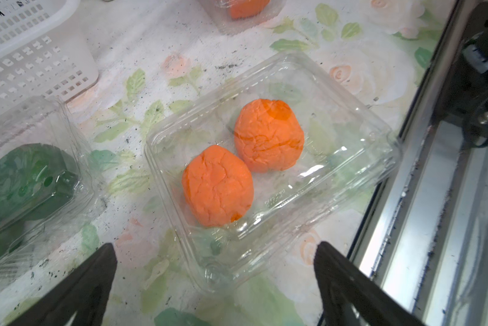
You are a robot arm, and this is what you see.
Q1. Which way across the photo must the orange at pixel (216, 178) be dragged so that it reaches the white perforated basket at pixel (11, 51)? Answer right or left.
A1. left

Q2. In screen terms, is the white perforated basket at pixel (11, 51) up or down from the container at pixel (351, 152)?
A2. up

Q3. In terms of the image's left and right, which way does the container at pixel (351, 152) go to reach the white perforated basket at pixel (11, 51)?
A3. left

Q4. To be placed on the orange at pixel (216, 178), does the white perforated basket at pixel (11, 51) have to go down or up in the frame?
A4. down

